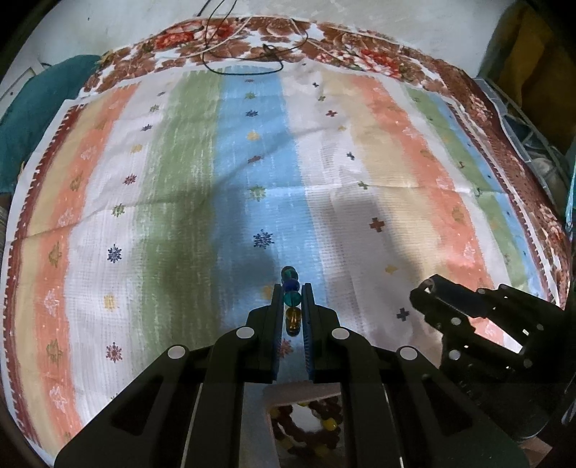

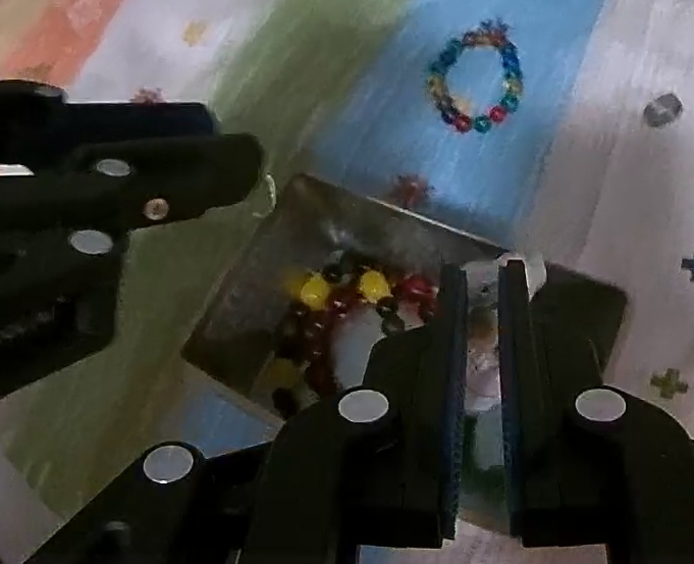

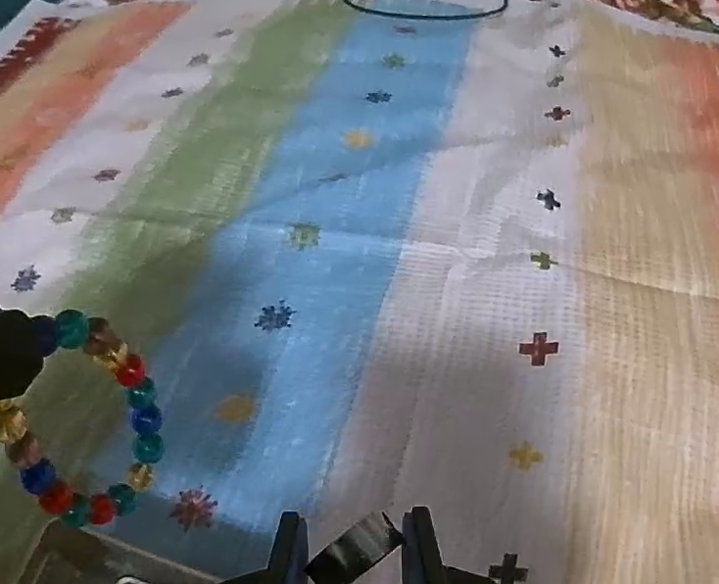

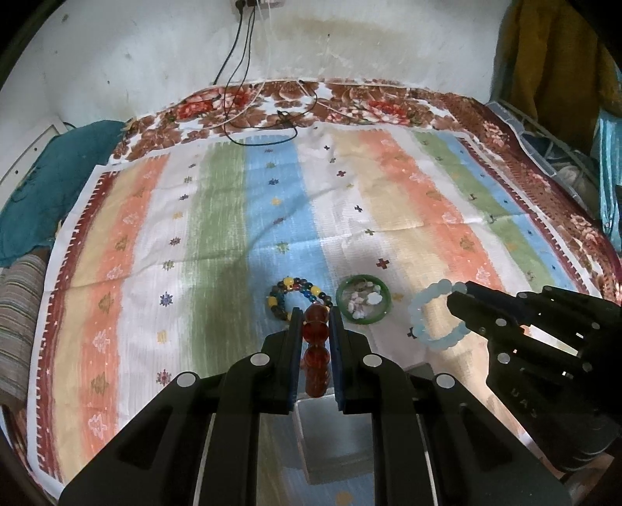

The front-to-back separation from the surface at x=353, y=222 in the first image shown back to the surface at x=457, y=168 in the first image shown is 4.3 inches.
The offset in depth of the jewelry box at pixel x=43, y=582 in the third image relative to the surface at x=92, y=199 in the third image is -9.2 inches.
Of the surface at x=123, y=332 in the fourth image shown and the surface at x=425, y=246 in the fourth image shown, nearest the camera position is the surface at x=123, y=332 in the fourth image shown.
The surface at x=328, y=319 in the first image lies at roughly 3.6 inches from the camera.
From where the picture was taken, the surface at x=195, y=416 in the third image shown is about 11.3 inches away.
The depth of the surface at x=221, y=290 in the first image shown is 8.3 inches.
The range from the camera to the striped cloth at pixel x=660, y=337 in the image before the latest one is 11.4 inches.
